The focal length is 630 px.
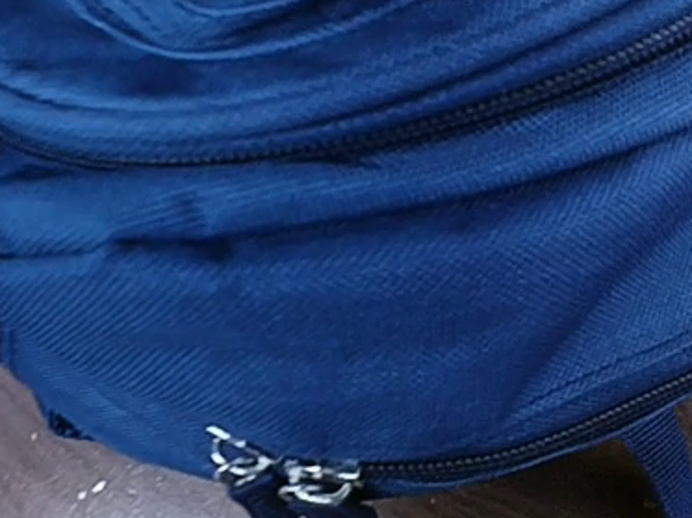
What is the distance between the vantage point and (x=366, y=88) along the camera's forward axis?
2.81 inches

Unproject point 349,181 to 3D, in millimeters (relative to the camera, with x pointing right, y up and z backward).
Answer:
(0, 10, -77)

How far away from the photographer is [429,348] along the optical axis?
0.09 meters

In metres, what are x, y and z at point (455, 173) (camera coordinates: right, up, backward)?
(0.014, 0.011, -0.078)

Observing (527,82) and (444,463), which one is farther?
(444,463)

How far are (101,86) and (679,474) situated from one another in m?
0.16

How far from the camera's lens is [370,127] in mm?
75

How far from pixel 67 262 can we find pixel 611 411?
0.09 metres

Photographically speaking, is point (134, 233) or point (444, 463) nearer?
point (134, 233)

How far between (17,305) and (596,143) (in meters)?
0.08

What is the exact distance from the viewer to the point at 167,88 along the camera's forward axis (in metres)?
0.08

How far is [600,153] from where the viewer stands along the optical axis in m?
0.08

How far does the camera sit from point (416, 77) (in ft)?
0.23

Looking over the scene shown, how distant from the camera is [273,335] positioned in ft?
0.28

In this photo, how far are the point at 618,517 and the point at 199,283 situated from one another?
0.433ft

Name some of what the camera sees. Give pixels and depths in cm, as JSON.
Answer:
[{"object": "zipper pulls", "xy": [290, 479], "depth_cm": 10.2}, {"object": "student bag", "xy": [336, 253], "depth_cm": 8.1}]

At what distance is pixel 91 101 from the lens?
0.08 metres
